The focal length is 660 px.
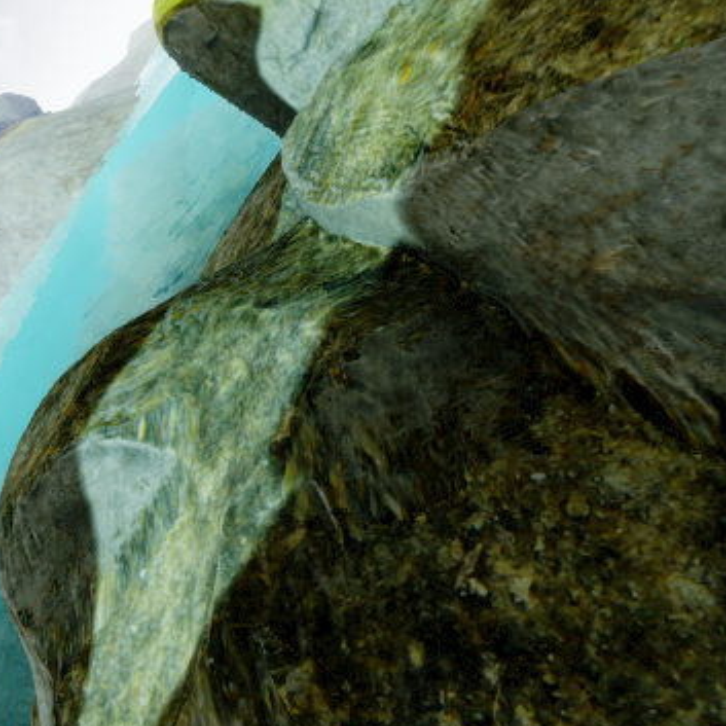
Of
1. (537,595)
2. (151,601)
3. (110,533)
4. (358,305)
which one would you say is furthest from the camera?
(110,533)

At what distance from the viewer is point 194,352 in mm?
2629

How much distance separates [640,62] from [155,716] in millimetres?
2104

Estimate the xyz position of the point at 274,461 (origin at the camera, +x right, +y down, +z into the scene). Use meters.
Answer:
(-0.28, 0.30, 1.98)

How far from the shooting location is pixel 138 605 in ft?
7.51

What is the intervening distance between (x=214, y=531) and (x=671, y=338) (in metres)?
1.35

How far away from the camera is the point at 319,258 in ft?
8.58

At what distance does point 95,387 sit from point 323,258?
1.16 m

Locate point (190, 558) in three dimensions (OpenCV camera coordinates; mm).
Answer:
(-586, 652, 2156)

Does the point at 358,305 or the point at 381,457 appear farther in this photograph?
the point at 358,305

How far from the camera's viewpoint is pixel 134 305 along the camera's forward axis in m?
32.2

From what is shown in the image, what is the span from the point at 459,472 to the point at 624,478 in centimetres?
37

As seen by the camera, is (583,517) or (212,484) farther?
(212,484)

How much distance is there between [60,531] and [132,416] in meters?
0.57

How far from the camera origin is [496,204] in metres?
1.79

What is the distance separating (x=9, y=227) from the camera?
39.7 metres

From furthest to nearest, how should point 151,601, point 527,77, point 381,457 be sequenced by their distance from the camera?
point 151,601
point 381,457
point 527,77

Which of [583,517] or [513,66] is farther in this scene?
[513,66]

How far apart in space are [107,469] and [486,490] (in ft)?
5.18

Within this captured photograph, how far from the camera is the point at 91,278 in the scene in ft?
109

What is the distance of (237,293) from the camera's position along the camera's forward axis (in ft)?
9.00

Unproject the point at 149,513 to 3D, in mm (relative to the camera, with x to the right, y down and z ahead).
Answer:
(-824, 572, 2433)

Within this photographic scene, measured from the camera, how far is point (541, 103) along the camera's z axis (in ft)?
5.24
